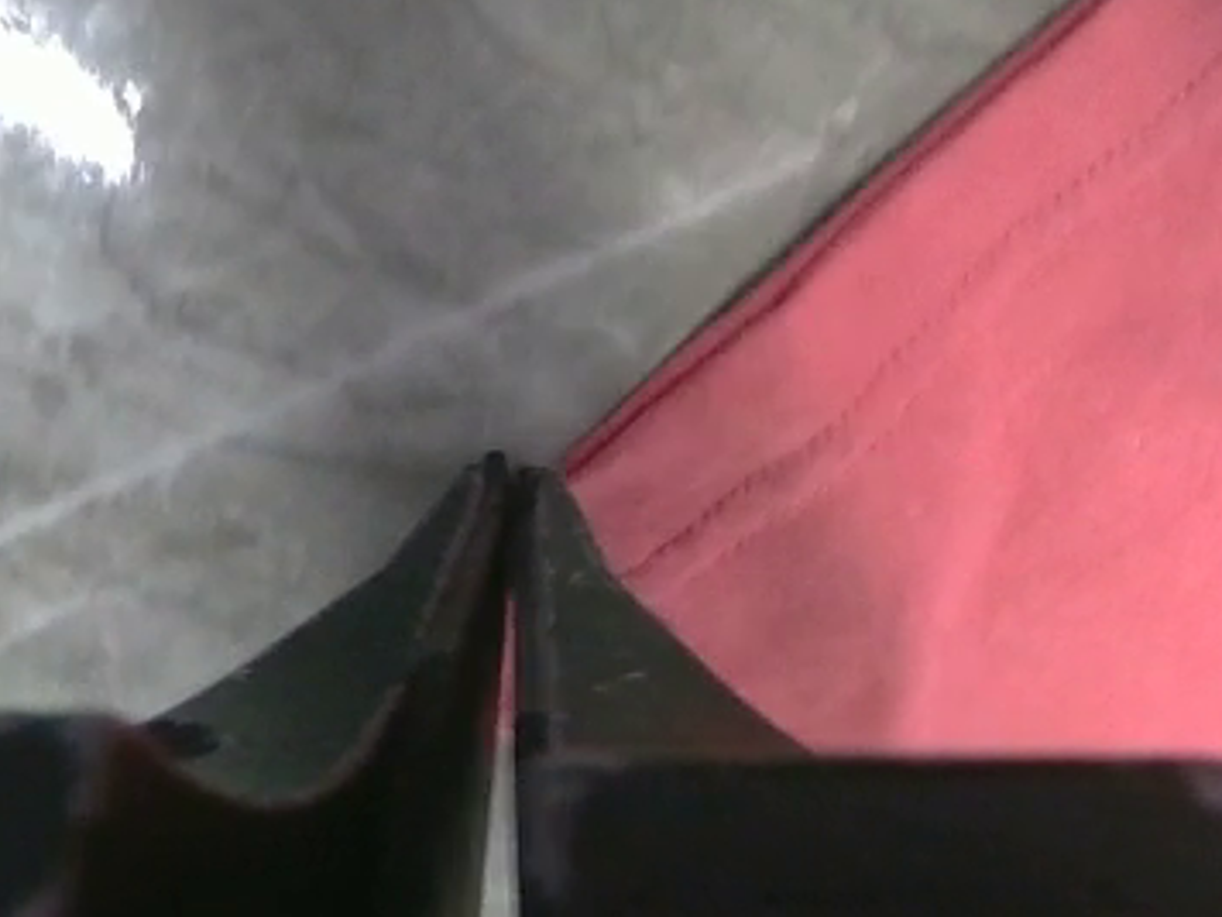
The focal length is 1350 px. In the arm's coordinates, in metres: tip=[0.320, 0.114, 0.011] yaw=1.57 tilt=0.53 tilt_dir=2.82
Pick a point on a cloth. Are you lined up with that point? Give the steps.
Cloth: at (1203, 410)
Going straight down, the gripper lands at: (503, 476)
Gap right in the picture ≈ 0.088 m
Gap up in the picture ≈ 0.003 m
Picture right, in the arm's axes = (cos(yaw), sin(yaw)) = (cos(1.57), sin(1.57)) = (0.001, 1.000)
Picture up, in the arm's axes = (-sin(yaw), cos(yaw)) = (-1.000, 0.001)
Move = gap right * picture right + gap up * picture up = 0.088 * (0.001, 1.000) + 0.003 * (-1.000, 0.001) = (-0.003, 0.088) m
New position = tip + move = (0.320, 0.114) + (-0.003, 0.088) = (0.317, 0.202) m
Distance to move = sqrt((-0.003)^2 + 0.088^2) = 0.088 m
Lined up (within 0.02 m)? 0.088 >= 0.02, so no
